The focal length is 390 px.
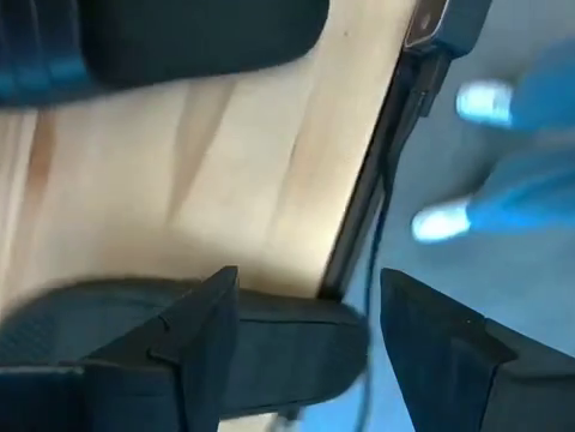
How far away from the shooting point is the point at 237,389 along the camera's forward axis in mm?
242

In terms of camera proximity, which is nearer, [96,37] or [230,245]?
[96,37]

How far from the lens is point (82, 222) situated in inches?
10.91

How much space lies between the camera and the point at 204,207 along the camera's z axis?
0.28 meters

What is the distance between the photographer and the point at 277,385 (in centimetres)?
25.8

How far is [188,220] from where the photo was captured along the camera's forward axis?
0.28 m

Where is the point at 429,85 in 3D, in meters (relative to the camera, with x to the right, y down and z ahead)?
(0.088, -0.081, 0.243)

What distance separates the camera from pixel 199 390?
0.07 metres

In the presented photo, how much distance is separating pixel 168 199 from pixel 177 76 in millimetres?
86

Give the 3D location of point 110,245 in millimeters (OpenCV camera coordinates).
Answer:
(-130, 22, 282)

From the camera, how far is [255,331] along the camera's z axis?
0.799 feet

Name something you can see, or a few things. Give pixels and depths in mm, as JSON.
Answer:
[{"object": "black slide", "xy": [290, 346], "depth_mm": 257}]

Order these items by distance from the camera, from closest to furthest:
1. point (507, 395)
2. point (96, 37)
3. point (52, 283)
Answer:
point (507, 395) < point (96, 37) < point (52, 283)

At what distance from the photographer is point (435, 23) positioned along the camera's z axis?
226 millimetres

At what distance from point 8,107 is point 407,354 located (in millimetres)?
272

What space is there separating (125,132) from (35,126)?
0.200 feet

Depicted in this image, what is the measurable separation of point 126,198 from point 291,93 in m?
0.14

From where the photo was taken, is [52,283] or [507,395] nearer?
[507,395]
